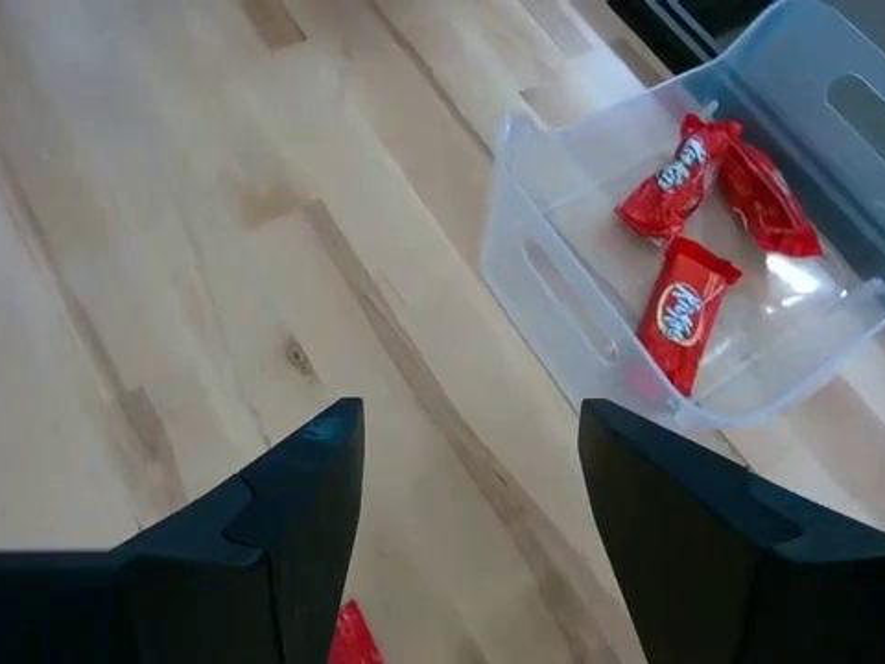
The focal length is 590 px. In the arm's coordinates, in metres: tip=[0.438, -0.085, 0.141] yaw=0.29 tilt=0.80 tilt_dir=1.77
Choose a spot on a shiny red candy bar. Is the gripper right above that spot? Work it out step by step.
Shiny red candy bar: pixel (697, 275)
Where the gripper would land: (428, 530)
Error right in the picture ≈ 0.127 m
Error up in the picture ≈ 0.114 m
Picture right, in the arm's axes = (cos(yaw), sin(yaw)) = (cos(0.29), sin(0.29)) = (0.958, 0.286)
Picture up, in the arm's axes = (-sin(yaw), cos(yaw)) = (-0.286, 0.958)
Move = error right × picture right + error up × picture up = 0.127 × (0.958, 0.286) + 0.114 × (-0.286, 0.958) = (0.089, 0.146) m
New position = tip + move = (0.438, -0.085) + (0.089, 0.146) = (0.527, 0.061) m
Length of the move = √(0.089² + 0.146²) = 0.171 m
Lined up (within 0.02 m)? 0.171 ≥ 0.02, so no
